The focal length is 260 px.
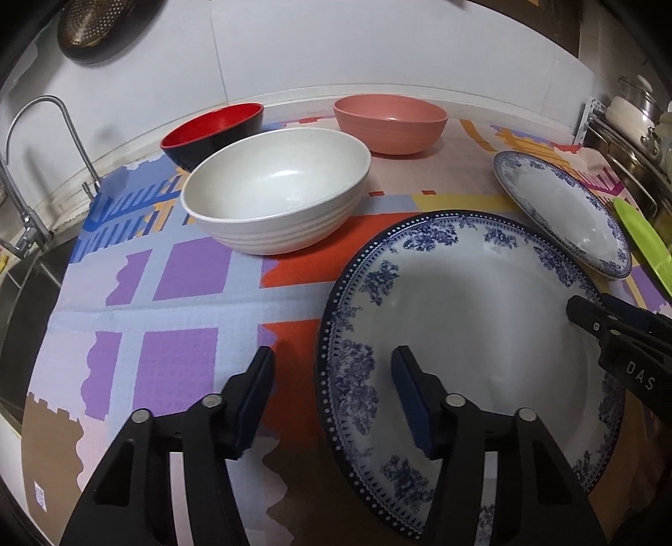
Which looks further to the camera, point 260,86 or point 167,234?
point 260,86

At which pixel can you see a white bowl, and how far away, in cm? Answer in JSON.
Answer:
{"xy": [273, 189], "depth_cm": 19.2}

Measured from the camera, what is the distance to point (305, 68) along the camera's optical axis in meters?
0.256

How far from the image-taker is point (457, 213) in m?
0.162

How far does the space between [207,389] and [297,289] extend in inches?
2.99

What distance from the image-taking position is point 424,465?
0.270 feet

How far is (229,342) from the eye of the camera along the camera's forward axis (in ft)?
0.427

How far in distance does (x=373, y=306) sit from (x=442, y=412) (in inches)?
2.68

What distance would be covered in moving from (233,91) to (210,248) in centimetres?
26.4

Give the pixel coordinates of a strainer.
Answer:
[92, 25]

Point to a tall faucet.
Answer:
[16, 198]

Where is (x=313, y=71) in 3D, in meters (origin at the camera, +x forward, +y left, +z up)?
(0.260, 0.026, 0.291)

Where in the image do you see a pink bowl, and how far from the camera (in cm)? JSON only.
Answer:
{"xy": [390, 122], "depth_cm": 18.6}

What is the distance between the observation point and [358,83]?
0.921 ft

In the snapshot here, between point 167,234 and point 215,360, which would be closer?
point 215,360

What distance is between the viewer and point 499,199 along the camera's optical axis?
7.77 inches

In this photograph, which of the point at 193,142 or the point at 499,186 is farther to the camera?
the point at 499,186

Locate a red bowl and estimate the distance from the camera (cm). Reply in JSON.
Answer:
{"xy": [209, 125], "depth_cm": 23.9}

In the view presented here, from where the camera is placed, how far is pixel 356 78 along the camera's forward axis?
0.274m

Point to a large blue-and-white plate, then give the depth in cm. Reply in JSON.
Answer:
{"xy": [482, 336], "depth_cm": 12.1}

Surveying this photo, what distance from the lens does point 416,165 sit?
22.9 cm

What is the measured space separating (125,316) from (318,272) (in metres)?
0.147

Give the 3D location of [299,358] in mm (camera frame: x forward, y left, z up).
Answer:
(123, 16, -36)
